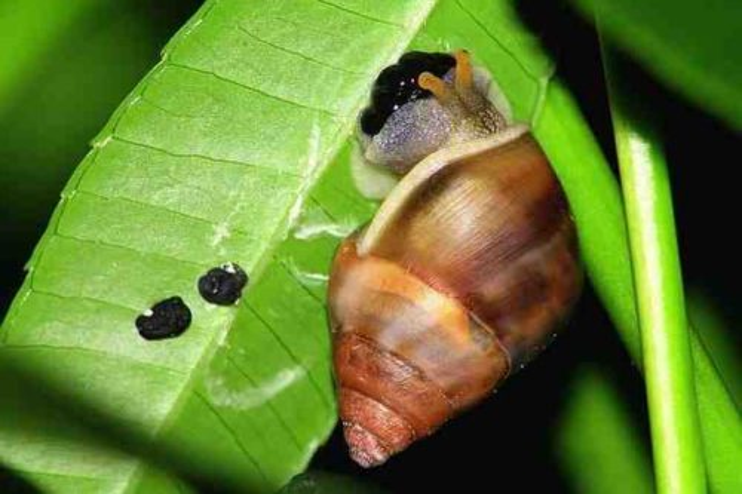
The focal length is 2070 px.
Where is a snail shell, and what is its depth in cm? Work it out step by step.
Pixel: (450, 290)
Edges: (352, 456), (536, 144)
Size in pixels = √((536 - 352)² + (456 - 144)²) = 362 px
Physical size ≈ 2.2 cm
Depth = focal length · physical size / size in pixels = 2070 · 2.2 / 362 = 12.6 cm
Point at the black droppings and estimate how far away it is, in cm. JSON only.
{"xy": [401, 86], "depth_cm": 12.5}
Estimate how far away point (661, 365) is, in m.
0.105
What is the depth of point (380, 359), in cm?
12.9
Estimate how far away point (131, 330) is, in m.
0.121
